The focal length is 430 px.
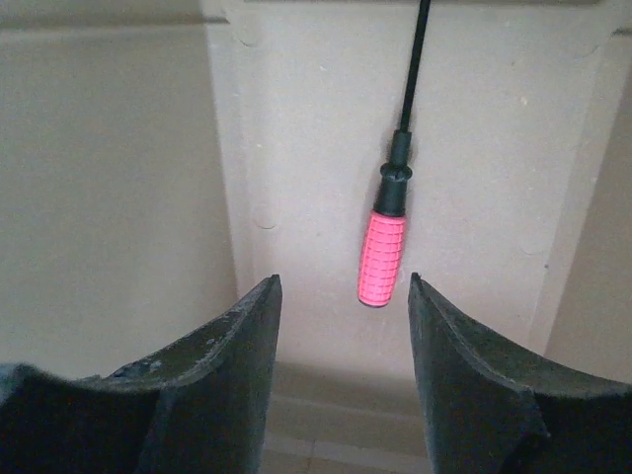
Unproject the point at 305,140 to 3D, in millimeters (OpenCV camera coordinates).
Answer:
(-5, -51, 225)

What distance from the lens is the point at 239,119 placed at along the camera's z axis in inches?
8.92

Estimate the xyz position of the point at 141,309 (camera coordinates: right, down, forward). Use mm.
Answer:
(-73, 30, 184)

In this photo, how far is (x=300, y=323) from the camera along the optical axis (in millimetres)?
282

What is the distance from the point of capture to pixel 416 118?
0.679 ft

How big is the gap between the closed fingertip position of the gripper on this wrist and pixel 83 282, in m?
0.089

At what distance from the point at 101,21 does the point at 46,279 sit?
3.36 inches

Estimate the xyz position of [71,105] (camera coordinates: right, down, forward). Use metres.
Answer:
(-0.075, -0.041, 0.137)

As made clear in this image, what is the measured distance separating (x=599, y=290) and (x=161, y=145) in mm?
205

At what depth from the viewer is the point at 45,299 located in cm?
13.6

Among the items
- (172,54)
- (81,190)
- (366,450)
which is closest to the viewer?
(81,190)

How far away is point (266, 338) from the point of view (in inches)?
4.85

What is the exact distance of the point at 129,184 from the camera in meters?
0.167

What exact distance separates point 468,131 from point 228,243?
0.485 ft

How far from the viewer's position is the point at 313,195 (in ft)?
0.781

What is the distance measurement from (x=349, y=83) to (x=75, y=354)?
161 millimetres

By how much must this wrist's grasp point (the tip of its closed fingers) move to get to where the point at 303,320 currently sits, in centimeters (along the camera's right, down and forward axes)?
(-1.8, 3.8, 13.1)

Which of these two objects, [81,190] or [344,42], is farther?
[344,42]

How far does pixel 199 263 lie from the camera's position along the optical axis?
22.8 cm

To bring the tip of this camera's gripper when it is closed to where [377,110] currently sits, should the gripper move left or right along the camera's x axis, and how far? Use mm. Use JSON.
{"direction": "right", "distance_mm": 21}

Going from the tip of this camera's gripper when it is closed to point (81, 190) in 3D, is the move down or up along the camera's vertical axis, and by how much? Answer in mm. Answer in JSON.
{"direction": "up", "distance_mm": 32}

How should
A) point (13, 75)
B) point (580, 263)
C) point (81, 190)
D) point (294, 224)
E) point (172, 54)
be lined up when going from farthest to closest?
point (294, 224) > point (580, 263) > point (172, 54) > point (81, 190) > point (13, 75)

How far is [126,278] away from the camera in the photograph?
0.173 meters

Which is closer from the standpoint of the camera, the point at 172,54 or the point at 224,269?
the point at 172,54

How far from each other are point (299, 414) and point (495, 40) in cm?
27.8

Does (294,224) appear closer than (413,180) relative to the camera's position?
No

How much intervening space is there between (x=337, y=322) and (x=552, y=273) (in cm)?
13.1
